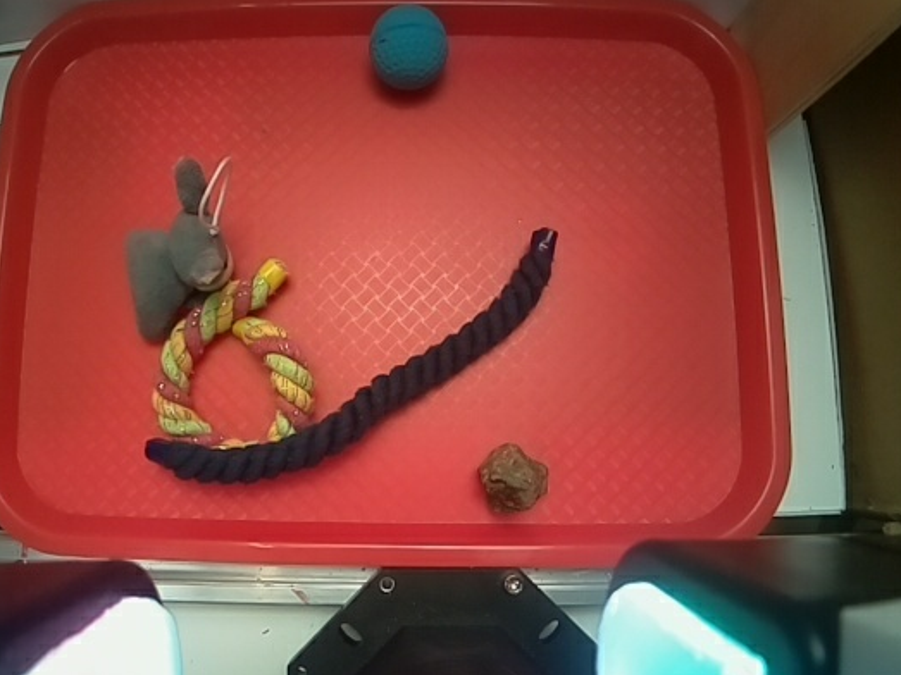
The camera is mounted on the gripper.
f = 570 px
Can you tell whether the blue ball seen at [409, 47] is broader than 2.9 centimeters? Yes.
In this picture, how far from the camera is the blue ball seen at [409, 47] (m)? Looks like 0.306 meters.
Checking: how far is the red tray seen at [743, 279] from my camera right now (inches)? About 12.1 inches.
